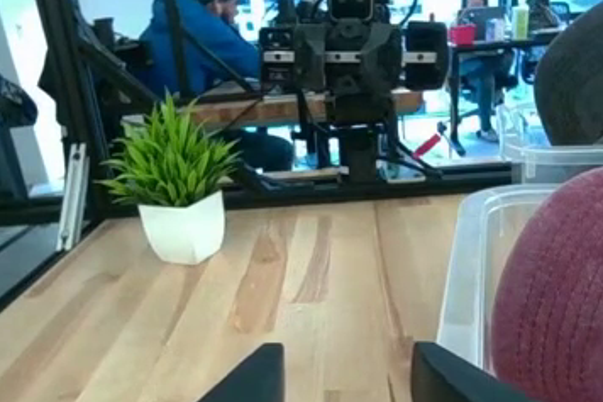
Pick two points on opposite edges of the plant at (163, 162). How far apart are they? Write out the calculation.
Real size ~ 10.6 cm
Edges: (124, 128), (203, 198)
Apparent size = sqrt((203 - 124)**2 + (198 - 128)**2) = 106 px
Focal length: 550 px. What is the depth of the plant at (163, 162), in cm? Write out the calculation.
Distance from the camera = focal length * real size / apparent size = 550 * 10.6 / 106 = 55.0 cm
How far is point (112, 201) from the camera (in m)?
0.77
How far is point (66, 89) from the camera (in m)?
0.71
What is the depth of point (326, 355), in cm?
42.0
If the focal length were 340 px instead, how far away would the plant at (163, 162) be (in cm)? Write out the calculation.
Distance from the camera = focal length * real size / apparent size = 340 * 10.6 / 106 = 34.0 cm
